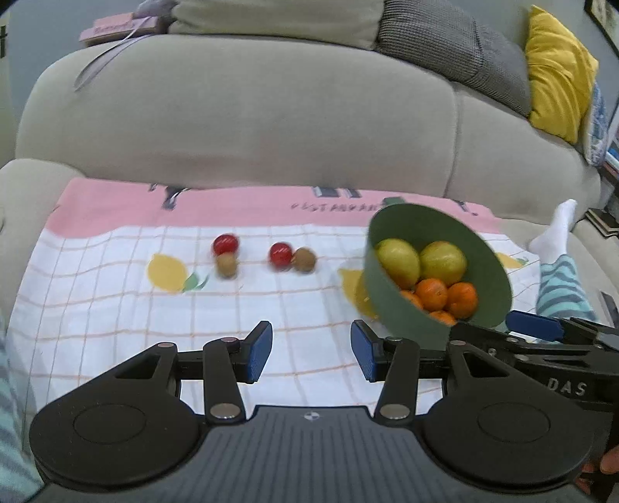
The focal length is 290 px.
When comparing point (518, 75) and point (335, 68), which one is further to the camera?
point (518, 75)

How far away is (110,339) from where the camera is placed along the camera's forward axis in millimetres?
239

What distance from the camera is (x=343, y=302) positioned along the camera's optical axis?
1.079 feet

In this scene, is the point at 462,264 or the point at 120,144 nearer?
the point at 462,264

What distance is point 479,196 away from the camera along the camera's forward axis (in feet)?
2.007

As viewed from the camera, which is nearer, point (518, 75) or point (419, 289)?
point (419, 289)

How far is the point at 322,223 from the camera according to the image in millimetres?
433

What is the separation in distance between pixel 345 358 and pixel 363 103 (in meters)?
0.439

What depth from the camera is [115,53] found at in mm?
342

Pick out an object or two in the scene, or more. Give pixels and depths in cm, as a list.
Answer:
- checked cloth [115,309]: 26.1 cm

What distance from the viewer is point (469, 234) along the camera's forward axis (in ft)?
1.179

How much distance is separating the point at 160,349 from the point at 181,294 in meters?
0.225

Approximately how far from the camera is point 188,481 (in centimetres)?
3.5

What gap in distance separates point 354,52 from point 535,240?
1.910 ft

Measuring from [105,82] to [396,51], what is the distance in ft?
1.922

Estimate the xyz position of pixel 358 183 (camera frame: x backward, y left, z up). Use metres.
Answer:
(-0.540, -0.092, 0.141)

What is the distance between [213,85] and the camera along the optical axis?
408 millimetres

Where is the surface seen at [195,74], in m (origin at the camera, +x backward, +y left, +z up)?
(-0.393, 0.198, 0.312)
